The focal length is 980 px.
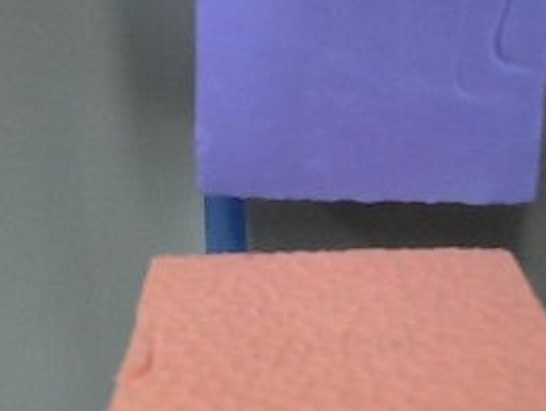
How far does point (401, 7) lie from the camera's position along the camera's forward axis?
15.5 centimetres

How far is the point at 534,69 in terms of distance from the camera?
156 millimetres

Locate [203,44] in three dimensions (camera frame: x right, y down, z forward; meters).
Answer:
(-0.011, -0.026, 0.160)

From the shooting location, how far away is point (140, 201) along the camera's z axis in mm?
232

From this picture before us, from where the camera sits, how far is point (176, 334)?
5.02 inches

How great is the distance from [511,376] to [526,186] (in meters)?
0.052

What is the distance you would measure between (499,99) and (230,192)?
0.047 m

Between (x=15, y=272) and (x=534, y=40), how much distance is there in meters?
0.141

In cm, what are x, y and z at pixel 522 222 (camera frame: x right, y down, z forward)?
(5.7, 0.4, 22.5)

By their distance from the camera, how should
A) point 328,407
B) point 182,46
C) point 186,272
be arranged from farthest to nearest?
point 182,46
point 186,272
point 328,407

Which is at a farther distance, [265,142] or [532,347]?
[265,142]

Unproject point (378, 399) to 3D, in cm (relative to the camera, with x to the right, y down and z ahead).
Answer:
(1.2, 2.2, 11.3)

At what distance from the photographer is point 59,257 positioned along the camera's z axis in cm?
23.8

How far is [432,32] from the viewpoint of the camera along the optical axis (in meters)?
0.156

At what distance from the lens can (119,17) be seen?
0.222 meters

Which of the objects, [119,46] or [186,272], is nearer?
[186,272]

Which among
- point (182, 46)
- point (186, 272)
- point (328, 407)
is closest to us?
point (328, 407)

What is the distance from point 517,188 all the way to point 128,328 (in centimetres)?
11.5

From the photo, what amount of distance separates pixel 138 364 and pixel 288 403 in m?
0.020

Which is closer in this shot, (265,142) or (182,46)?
(265,142)

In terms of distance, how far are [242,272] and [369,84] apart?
38 millimetres

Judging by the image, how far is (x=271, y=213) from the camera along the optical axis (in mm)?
230

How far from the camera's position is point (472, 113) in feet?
0.521
